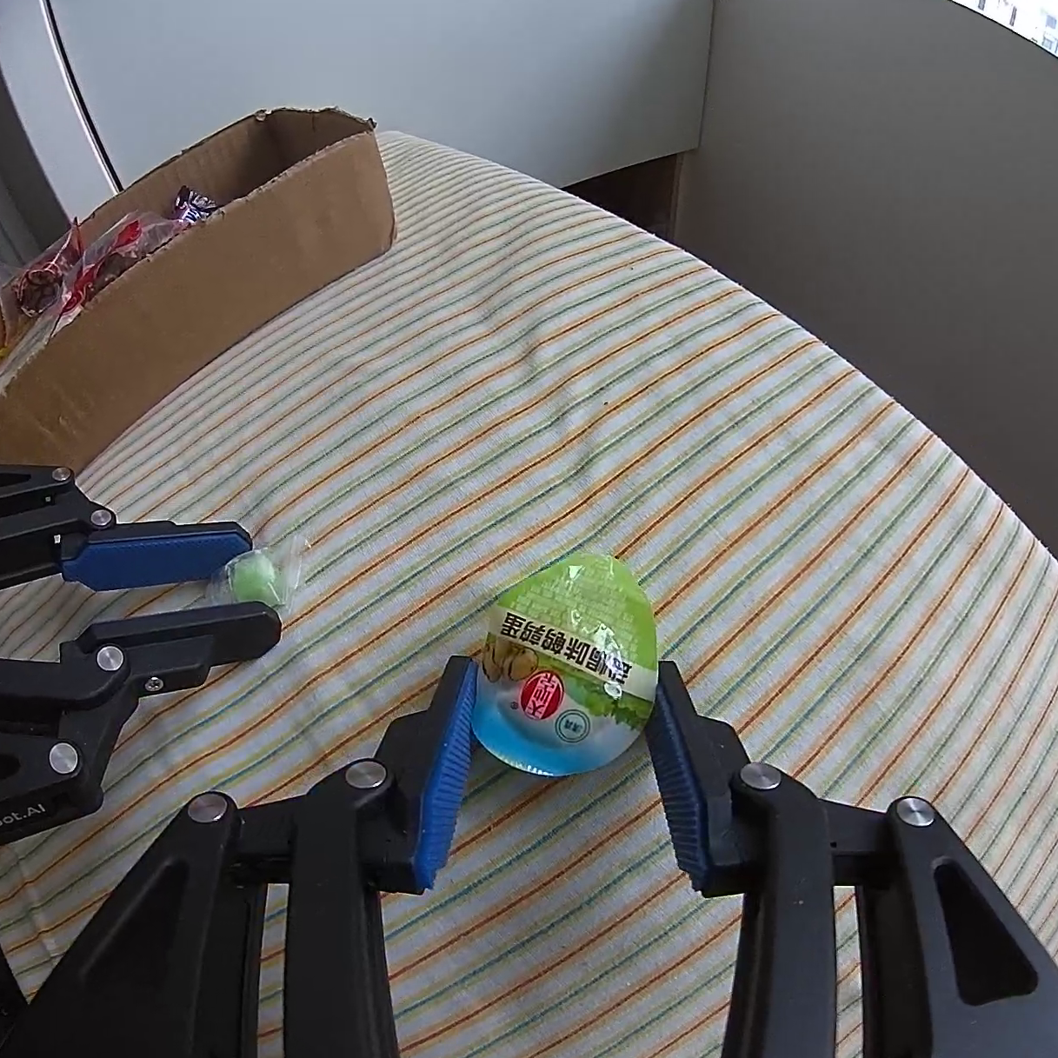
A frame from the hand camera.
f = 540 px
Quick check: is the green egg-shaped packet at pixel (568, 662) less than 2 cm wide? True or false?
Answer: False.
would the striped cloth at pixel (535, 382) travel farther from the camera or closer to it on its way to the green egg-shaped packet?
Answer: Closer.
The green egg-shaped packet doesn't move. Which direction in the frame, up or down, does the striped cloth at pixel (535, 382) have to travel to reach it?
Answer: Down.
